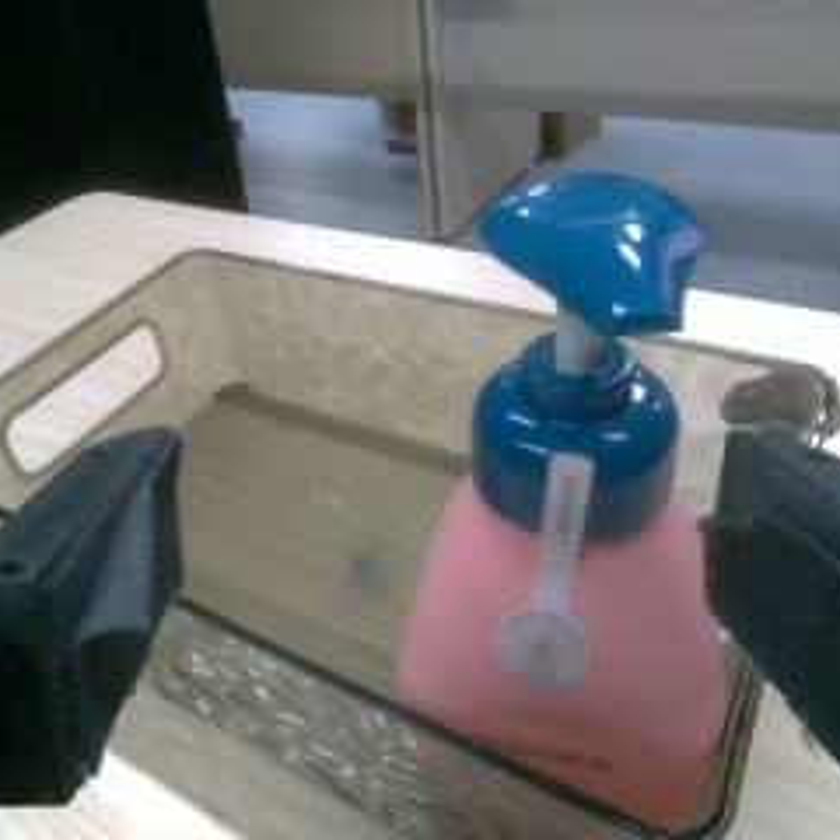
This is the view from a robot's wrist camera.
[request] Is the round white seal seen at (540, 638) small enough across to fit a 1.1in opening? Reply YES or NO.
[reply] YES
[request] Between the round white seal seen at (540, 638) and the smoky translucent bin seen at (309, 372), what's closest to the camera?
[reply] Between the round white seal seen at (540, 638) and the smoky translucent bin seen at (309, 372), the one closer to the camera is the round white seal.
